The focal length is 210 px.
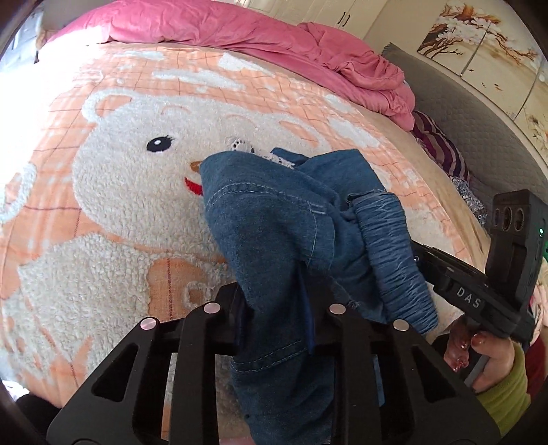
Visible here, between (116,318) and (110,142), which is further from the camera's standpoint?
(110,142)

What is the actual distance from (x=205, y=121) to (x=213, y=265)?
18.8 centimetres

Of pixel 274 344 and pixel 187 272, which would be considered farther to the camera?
pixel 187 272

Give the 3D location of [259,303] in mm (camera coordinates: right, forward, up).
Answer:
(-6, 87, -37)

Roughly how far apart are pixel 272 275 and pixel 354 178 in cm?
14.1

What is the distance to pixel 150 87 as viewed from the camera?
0.241 m

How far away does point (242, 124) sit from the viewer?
26.0cm

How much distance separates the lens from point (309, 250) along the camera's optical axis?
0.113 m

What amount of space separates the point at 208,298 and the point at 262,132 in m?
0.220

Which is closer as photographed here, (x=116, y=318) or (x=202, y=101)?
(x=116, y=318)

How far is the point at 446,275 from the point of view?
102mm

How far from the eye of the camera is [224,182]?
0.114 m

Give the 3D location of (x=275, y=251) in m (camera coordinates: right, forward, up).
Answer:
(0.001, 0.102, -0.016)

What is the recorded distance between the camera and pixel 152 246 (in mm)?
123

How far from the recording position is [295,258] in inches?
4.20

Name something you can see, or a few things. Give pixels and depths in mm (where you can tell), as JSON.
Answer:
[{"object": "pink duvet", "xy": [260, 34]}, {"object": "denim pants", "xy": [274, 219], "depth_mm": 109}, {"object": "peach teddy-bear blanket", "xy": [113, 212], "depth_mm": 123}]

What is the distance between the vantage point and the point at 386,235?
119 mm

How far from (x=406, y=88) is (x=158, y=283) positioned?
1358 millimetres
